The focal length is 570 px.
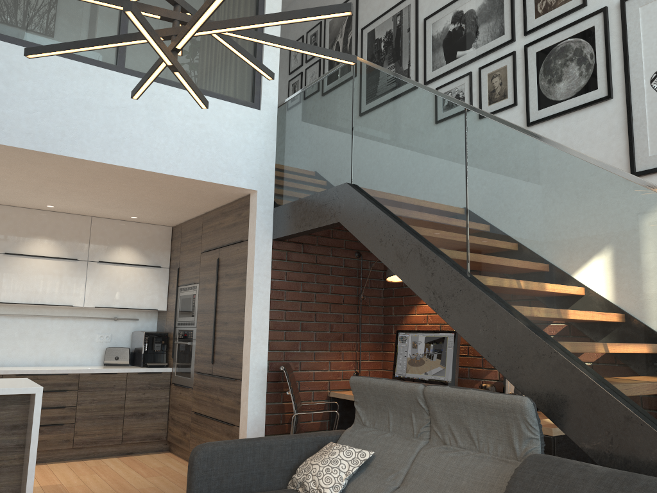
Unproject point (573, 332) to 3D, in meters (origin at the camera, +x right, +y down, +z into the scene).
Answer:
(1.06, 0.37, 2.46)

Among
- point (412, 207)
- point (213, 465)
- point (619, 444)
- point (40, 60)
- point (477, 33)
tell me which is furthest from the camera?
point (477, 33)

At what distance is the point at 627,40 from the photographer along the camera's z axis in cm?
360

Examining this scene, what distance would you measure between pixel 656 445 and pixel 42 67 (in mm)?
4137

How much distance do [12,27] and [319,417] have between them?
371cm

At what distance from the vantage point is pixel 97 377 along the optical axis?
18.2 ft

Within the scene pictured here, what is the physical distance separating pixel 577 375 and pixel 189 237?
440cm

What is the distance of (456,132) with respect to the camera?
3.18 m

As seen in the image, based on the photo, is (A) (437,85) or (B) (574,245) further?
(A) (437,85)

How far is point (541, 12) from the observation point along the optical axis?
4181 mm

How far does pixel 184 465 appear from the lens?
17.3 ft

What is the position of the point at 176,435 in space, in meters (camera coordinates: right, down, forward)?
(-1.52, 1.88, 5.67)

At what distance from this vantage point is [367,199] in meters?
3.72

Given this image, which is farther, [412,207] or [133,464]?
[133,464]

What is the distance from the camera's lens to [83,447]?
5.42m

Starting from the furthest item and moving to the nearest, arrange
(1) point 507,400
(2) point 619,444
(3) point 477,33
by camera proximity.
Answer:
(3) point 477,33 → (1) point 507,400 → (2) point 619,444

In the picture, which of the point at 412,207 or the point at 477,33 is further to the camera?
the point at 477,33

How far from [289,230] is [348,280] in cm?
90

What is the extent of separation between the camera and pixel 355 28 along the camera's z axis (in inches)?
244

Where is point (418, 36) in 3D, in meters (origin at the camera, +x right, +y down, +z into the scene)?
(0.84, -1.97, 5.33)

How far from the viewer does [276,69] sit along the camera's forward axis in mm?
4975

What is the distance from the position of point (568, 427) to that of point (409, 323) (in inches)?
105

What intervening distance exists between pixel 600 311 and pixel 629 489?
725 mm
